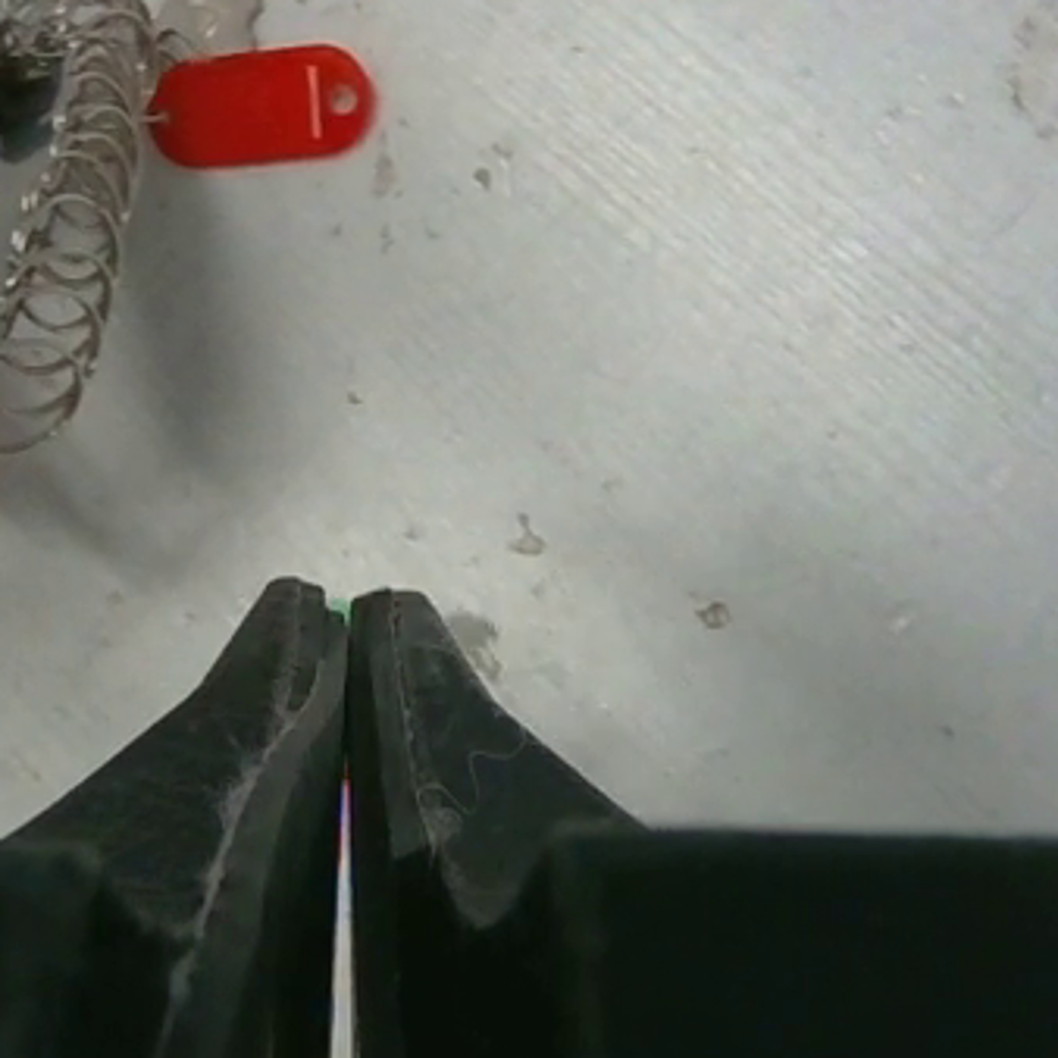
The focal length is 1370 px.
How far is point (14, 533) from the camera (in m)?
0.295
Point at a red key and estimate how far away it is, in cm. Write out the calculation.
Position in the image: (248, 104)
Opposite edges: (158, 118), (373, 94)
Apparent size = sqrt((373 - 158)^2 + (118 - 94)^2) = 216 px
Physical size ≈ 4.3 cm
Distance = focal length * physical size / apparent size = 1370 * 4.3 / 216 = 27.3 cm
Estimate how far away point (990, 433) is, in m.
0.236
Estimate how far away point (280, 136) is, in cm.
27.7
